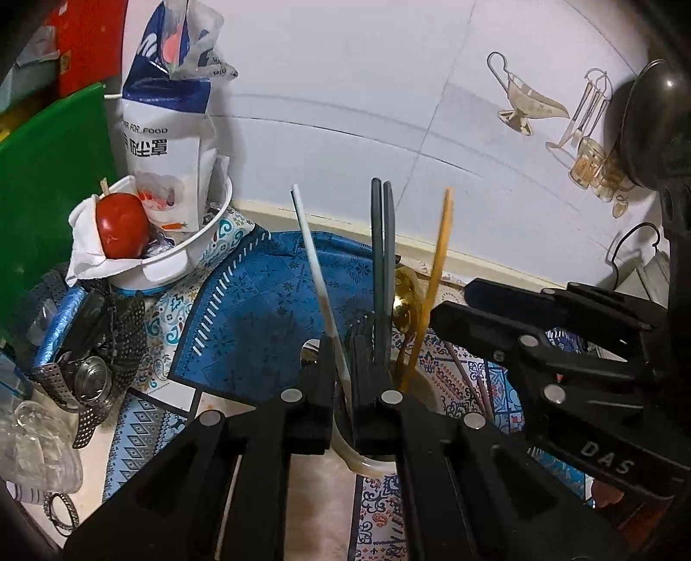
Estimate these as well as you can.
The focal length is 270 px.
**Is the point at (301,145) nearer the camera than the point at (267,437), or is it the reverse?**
The point at (267,437)

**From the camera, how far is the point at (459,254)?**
About 0.390 m

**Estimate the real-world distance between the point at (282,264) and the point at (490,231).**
About 0.308 m

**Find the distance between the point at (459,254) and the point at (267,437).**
About 0.394 m

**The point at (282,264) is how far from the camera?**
About 0.353 m

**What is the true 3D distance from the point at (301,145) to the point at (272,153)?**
About 0.040 m

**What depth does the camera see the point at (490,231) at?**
About 0.354 m

